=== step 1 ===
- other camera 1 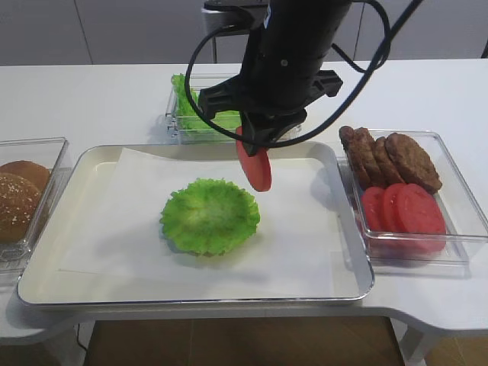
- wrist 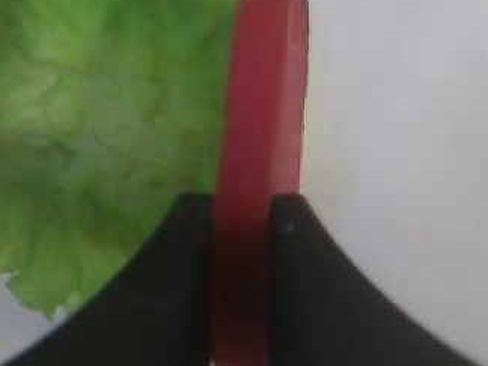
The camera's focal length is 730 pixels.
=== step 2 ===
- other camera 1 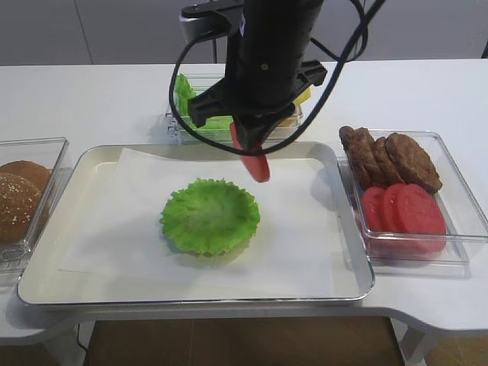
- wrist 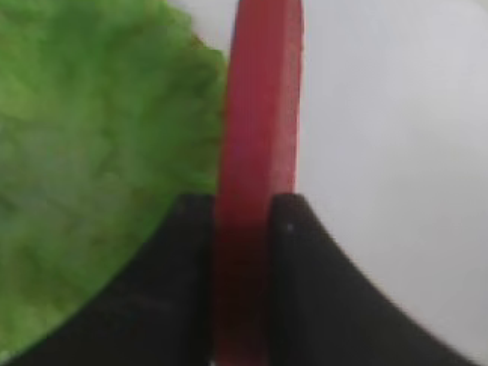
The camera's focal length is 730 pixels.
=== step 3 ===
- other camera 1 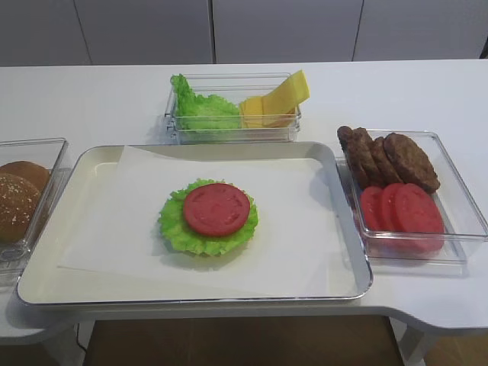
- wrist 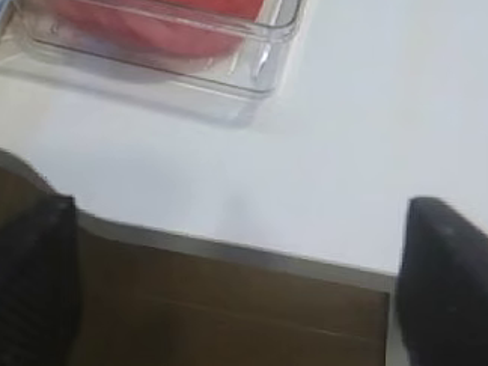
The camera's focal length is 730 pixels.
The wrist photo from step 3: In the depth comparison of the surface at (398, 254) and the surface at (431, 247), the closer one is the surface at (431, 247).
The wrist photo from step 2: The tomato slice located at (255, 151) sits 4.2 inches from the camera.
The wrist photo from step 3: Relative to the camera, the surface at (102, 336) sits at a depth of 43.3 inches.
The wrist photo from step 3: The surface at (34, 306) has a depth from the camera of 4.0 inches.
